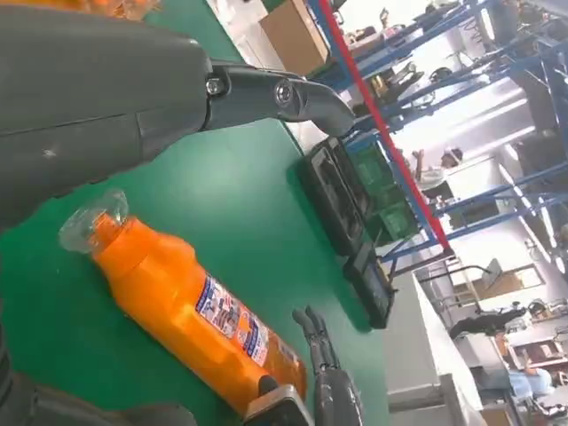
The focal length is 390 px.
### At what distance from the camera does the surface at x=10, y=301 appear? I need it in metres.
0.243 m

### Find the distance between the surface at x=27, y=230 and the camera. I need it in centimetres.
27.2 cm

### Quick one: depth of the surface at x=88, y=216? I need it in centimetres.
28.9 cm

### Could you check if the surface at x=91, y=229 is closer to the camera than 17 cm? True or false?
false

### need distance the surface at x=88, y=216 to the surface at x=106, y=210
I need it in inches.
0.6 in

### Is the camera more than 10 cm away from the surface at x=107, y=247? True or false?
true

